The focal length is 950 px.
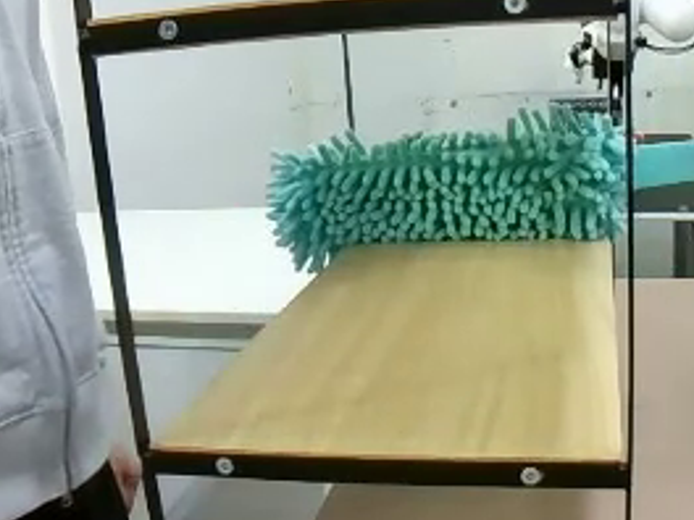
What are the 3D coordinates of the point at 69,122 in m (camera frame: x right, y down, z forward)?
(-0.613, -0.306, 2.034)

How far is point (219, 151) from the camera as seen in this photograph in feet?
9.332

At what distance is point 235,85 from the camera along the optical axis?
298.4 centimetres

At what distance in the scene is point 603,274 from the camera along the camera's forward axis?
59.4 cm

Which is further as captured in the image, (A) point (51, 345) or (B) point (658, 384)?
(B) point (658, 384)

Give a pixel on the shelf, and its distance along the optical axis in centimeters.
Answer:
[424, 345], 49.1 centimeters

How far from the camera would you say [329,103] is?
3.580m

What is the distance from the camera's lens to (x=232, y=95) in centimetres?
294.9

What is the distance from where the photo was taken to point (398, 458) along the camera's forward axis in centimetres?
37.0

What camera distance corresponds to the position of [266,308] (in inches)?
44.93

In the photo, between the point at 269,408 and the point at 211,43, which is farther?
the point at 269,408

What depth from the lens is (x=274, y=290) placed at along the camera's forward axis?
4.008ft

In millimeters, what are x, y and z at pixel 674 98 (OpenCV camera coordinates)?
(1174, -586, 3259)

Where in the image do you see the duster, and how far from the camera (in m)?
(450,187), 0.707 m

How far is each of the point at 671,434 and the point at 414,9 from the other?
512 mm

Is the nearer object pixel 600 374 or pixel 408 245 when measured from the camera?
pixel 600 374

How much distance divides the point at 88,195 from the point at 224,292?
957mm

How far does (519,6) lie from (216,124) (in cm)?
259.9

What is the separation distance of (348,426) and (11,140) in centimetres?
38.1
